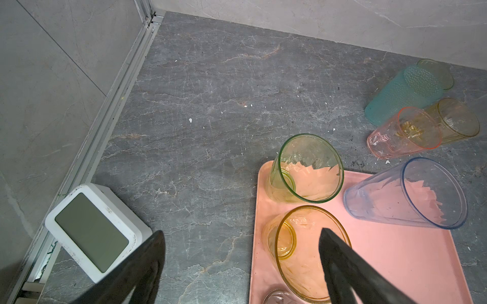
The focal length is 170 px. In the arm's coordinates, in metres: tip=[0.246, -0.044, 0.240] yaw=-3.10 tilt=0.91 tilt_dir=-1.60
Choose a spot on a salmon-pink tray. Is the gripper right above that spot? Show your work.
Salmon-pink tray: at (411, 254)
Spot straight below the gripper: (230, 234)
Gap right in the picture ~ 0.336 m
Gap up in the picture ~ -0.038 m
Picture right, in the arm's axes = (cos(yaw), sin(yaw)) = (cos(-3.10), sin(-3.10)) = (-0.999, -0.042)
Picture up, in the arm's axes = (-sin(yaw), cos(yaw)) = (0.042, -0.999)
Move = gap right * picture right + gap up * picture up = 0.336 * (-0.999, -0.042) + (-0.038) * (0.042, -0.999) = (-0.337, 0.024) m
New position = tip + move = (0.246, -0.044) + (-0.337, 0.024) = (-0.091, -0.020) m
Distance to move = sqrt((-0.337)**2 + 0.024**2) = 0.338 m
Lined up (within 0.02 m)? 0.338 >= 0.02, so no
